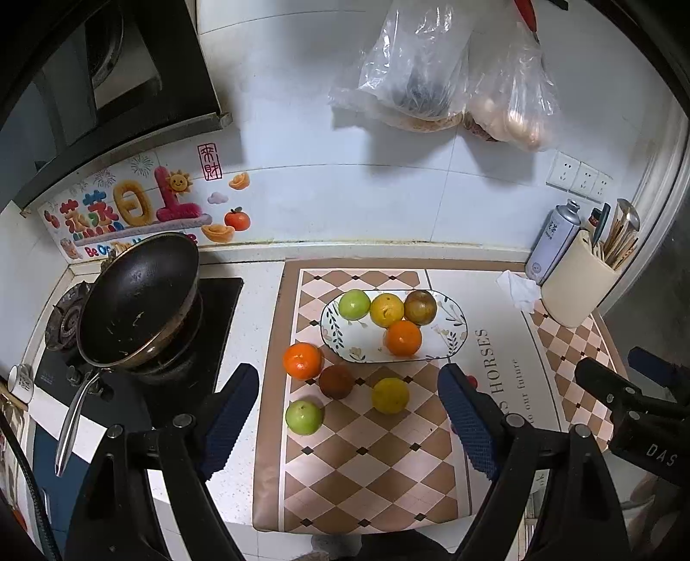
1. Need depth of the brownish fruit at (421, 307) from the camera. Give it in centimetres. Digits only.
45.4
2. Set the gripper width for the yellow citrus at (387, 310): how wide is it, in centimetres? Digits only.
6.0
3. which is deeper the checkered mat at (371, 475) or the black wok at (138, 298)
black wok
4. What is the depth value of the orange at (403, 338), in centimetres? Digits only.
41.8
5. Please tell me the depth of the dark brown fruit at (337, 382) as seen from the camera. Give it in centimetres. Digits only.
37.3
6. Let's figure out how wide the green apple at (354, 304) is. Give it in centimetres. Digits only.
6.0
